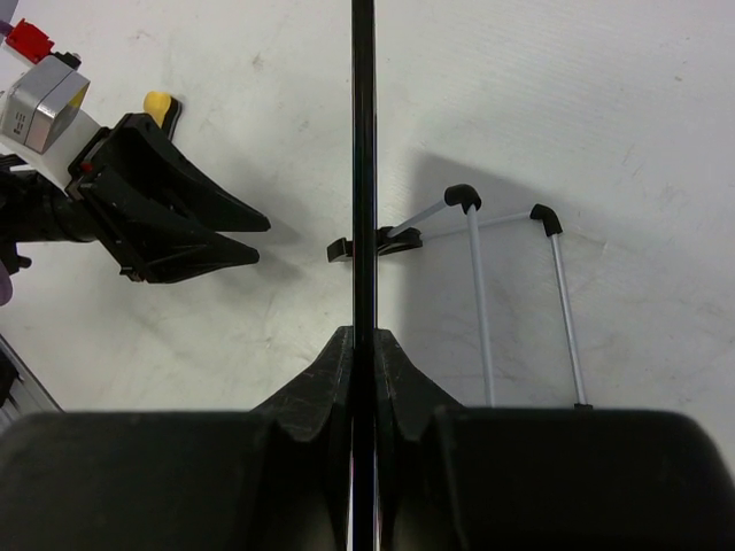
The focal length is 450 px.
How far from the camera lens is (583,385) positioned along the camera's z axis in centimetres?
29.6

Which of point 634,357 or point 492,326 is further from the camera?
point 492,326

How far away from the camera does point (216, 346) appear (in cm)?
42.8

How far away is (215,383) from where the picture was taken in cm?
42.3

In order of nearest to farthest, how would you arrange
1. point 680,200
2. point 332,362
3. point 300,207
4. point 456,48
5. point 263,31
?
point 332,362 < point 680,200 < point 456,48 < point 300,207 < point 263,31

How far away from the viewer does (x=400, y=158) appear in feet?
1.215

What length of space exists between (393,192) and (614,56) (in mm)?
183

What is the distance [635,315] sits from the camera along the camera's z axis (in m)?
0.289

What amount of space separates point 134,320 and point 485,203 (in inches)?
14.88

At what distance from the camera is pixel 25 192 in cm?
32.5

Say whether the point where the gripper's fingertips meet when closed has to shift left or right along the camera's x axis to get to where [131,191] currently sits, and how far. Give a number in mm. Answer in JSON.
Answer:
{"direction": "left", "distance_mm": 153}

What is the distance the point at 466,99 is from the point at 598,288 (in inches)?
6.84

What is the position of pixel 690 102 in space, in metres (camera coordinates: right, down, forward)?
(0.211, -0.111, 0.289)

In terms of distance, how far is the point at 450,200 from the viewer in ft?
1.131

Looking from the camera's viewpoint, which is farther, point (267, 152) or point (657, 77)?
point (267, 152)

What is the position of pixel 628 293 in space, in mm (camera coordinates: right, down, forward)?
(171, 13, 292)

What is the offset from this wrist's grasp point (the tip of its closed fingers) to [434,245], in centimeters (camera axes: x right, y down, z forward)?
(5.7, -4.1, 20.1)

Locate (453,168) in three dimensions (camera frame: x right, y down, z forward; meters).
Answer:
(0.068, -0.082, 0.351)

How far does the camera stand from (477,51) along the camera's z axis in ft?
1.161

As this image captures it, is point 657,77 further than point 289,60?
No

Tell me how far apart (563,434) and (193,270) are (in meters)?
0.348

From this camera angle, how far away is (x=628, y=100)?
11.99 inches

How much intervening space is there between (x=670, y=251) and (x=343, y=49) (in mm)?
309

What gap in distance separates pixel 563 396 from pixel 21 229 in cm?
40.7

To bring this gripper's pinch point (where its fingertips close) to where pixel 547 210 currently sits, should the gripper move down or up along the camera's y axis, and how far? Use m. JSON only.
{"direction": "up", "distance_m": 0.063}

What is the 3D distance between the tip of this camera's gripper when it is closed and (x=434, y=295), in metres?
0.205

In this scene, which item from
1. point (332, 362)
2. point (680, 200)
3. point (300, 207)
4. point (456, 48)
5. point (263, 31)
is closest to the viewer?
point (332, 362)
